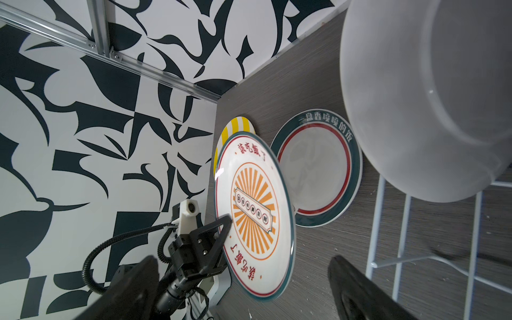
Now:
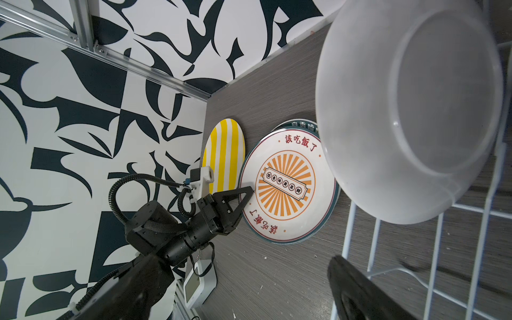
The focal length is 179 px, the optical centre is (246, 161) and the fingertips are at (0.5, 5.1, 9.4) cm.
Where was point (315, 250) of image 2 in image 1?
[335, 242]
